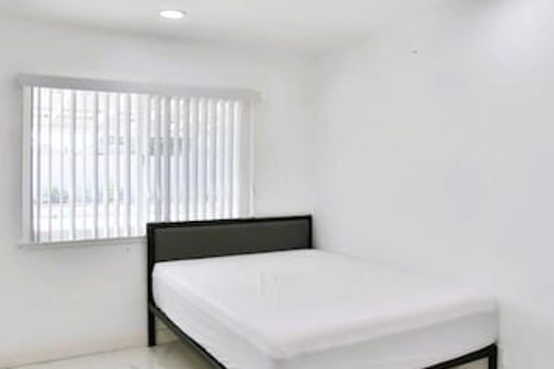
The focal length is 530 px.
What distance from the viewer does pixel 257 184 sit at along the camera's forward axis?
4.69m

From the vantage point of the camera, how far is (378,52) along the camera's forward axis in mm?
4070

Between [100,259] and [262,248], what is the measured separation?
4.24 ft

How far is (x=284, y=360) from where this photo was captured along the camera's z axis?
2354mm

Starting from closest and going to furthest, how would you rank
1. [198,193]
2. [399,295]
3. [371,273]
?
1. [399,295]
2. [371,273]
3. [198,193]

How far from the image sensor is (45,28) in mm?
3909

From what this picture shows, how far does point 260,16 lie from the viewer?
144 inches

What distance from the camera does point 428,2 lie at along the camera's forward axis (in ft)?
11.0

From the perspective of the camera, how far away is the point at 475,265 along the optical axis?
3258 millimetres

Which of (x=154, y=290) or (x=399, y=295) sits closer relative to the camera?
(x=399, y=295)

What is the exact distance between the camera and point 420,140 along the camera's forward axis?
368 cm

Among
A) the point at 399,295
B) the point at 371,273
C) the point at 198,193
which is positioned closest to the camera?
the point at 399,295

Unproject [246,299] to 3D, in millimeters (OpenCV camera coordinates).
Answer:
(-163, 635, 2975)

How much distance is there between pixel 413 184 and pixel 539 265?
43.4 inches

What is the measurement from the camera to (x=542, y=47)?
9.31 feet

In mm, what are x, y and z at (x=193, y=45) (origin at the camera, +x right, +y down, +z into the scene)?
(-673, -1132, 4398)

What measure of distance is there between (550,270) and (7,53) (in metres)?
3.74

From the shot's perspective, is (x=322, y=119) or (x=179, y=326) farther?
(x=322, y=119)

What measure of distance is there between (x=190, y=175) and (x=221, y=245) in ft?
2.04

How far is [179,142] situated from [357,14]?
170 centimetres

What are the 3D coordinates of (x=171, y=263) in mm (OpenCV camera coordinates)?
(-787, 598, 4098)

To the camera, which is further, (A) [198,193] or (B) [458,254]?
(A) [198,193]

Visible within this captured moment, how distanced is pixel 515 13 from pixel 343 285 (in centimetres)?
190
